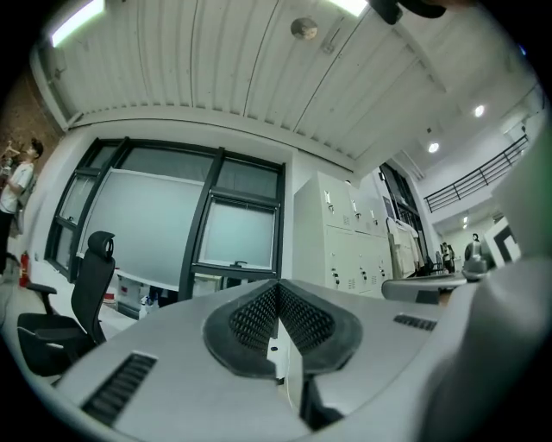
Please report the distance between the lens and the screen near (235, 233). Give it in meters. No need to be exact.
Approx. 1.39 m.
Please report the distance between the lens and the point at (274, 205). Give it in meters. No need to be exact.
Approx. 1.57 m.
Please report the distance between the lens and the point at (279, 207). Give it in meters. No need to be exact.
Approx. 1.59 m.
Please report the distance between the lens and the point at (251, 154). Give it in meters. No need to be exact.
Approx. 1.75 m.
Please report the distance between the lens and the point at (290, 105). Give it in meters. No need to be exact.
Approx. 1.36 m.
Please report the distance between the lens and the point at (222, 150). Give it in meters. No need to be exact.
Approx. 1.61 m.
